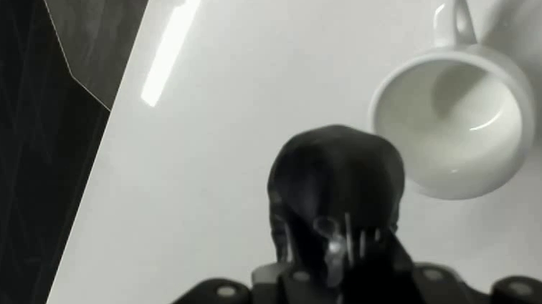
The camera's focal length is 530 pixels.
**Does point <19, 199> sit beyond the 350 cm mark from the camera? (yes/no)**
No.

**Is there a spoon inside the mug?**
No, there is no spoon in the mug.

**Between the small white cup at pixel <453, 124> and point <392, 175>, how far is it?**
~10.4 cm

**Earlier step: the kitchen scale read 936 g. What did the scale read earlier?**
936 g

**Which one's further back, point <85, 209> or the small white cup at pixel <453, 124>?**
It's point <85, 209>.

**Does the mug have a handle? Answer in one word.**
Yes

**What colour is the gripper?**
Black

